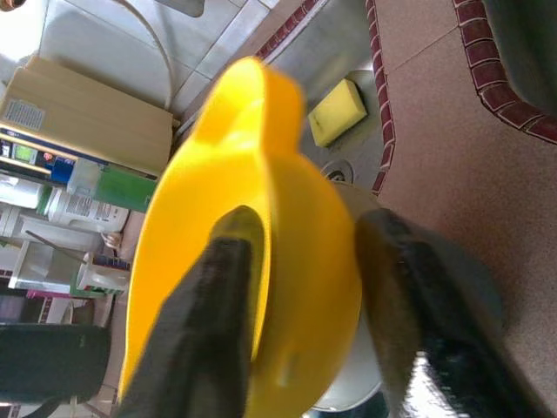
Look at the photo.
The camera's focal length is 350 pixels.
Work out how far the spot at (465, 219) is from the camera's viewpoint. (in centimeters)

20.9 centimeters

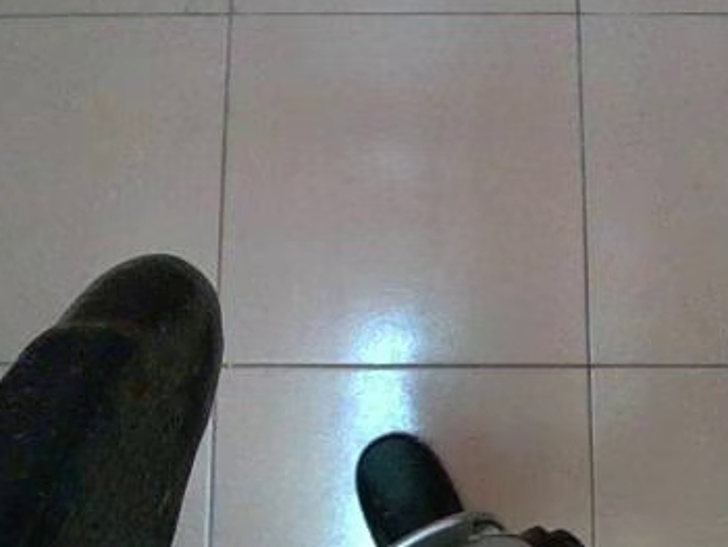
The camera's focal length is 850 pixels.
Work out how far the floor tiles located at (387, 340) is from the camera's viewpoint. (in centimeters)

67.2 centimeters

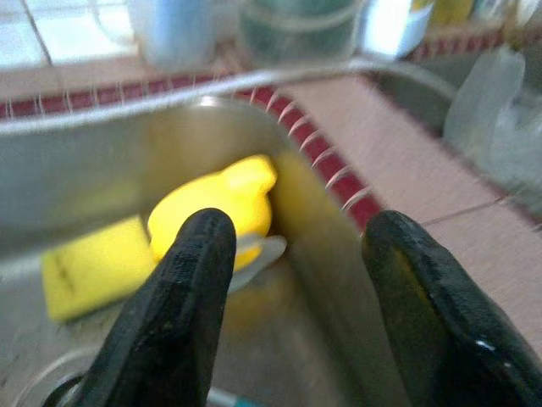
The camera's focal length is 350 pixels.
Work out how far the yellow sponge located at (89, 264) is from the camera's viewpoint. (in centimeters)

30.4 centimeters

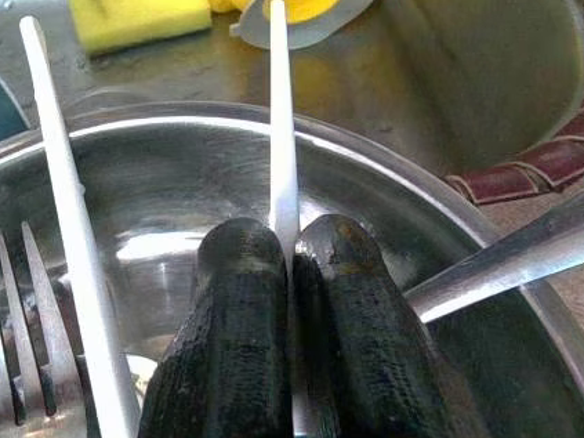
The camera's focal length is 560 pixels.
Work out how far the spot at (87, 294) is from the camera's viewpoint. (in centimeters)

11.0 centimeters

